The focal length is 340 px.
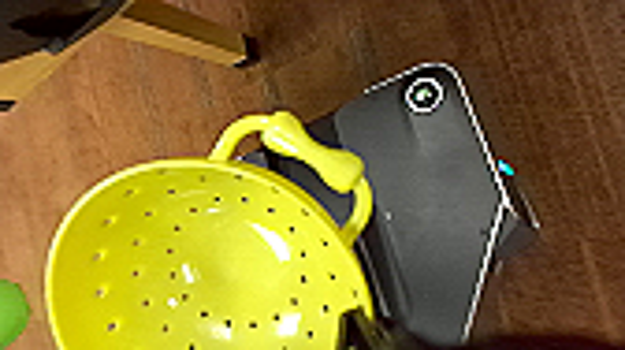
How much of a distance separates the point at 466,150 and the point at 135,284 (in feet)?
1.54

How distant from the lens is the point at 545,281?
0.71m

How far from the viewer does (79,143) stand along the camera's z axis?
1.87 metres

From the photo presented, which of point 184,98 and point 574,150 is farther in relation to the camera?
point 184,98

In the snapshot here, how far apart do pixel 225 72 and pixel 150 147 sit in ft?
1.83

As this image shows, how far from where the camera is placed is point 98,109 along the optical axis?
1.69m

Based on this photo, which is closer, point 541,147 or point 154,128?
point 541,147

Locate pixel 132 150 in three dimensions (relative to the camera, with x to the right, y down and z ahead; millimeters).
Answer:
(-830, -111, 1553)

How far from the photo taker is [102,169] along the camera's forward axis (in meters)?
1.74

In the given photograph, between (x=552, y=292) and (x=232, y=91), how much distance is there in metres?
1.03

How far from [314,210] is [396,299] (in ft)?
1.69

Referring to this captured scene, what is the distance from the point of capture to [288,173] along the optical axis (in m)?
0.73

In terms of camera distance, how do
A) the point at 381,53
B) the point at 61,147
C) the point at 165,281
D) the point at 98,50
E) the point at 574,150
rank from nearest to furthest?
the point at 165,281 < the point at 574,150 < the point at 381,53 < the point at 98,50 < the point at 61,147

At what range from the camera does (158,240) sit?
0.15 m

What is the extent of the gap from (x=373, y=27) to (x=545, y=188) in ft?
1.77

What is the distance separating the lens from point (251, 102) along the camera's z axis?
110.0cm

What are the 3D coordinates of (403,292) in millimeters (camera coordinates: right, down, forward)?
(158, 202, 578)

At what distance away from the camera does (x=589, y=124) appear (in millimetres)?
648

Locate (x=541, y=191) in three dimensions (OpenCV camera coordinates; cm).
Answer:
(47.8, 3.5, 69.9)

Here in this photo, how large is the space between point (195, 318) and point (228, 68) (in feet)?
3.61

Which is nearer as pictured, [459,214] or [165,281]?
[165,281]

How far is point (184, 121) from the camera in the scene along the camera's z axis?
1312mm

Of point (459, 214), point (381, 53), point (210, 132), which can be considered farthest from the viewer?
point (210, 132)
